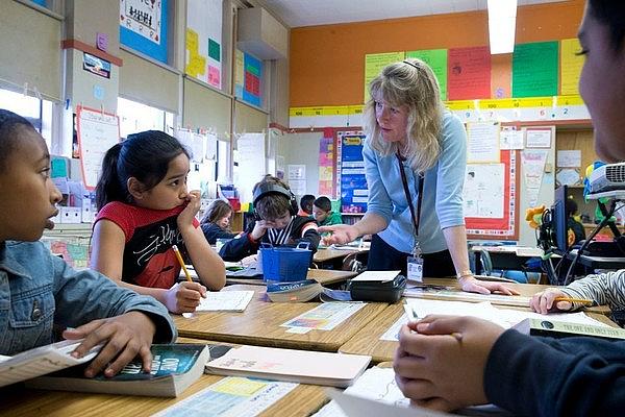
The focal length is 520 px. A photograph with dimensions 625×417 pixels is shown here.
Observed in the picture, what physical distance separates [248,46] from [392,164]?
4316mm

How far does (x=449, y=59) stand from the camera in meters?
5.97

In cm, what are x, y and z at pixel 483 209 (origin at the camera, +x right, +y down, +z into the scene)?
(195, 1, 586)

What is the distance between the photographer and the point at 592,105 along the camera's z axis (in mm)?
615

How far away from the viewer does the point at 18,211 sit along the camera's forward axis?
0.82 meters

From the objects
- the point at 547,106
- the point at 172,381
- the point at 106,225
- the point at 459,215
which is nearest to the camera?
the point at 172,381

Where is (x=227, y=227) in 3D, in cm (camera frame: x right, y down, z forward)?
(-75, 17, 455)

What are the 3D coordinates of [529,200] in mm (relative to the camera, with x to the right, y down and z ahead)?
(2424, -87, 5750)

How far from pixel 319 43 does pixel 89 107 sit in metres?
3.70

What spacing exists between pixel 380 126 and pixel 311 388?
1.33 meters

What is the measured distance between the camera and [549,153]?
567 cm

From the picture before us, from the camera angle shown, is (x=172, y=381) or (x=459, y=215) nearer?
(x=172, y=381)

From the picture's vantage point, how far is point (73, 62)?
3324mm

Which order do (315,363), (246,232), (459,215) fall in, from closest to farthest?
(315,363) → (459,215) → (246,232)

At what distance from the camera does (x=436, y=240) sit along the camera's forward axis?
1.95 meters

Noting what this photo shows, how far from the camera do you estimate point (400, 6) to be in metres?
5.91

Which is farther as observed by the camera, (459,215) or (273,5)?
(273,5)

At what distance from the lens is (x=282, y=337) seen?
3.17 ft

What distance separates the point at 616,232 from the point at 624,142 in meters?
2.44

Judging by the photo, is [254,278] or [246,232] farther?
[246,232]

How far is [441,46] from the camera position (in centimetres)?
602

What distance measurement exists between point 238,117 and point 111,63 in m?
2.07

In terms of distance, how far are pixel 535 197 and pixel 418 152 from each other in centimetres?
452
